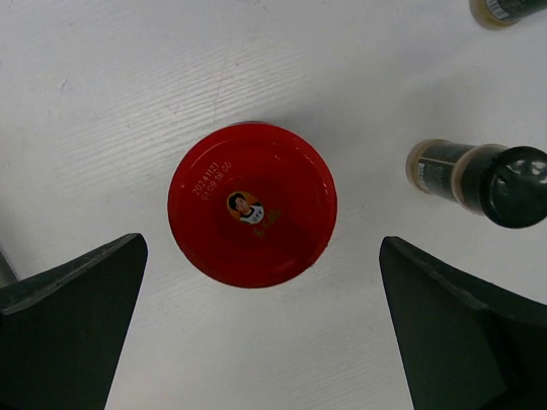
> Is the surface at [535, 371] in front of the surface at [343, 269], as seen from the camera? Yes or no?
Yes.
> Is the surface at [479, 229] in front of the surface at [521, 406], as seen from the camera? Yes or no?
No.
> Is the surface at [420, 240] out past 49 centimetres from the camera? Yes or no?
No.
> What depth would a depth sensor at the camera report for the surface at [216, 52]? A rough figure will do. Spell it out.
Twenty-six centimetres.
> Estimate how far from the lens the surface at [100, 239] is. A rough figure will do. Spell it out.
Twenty-nine centimetres.
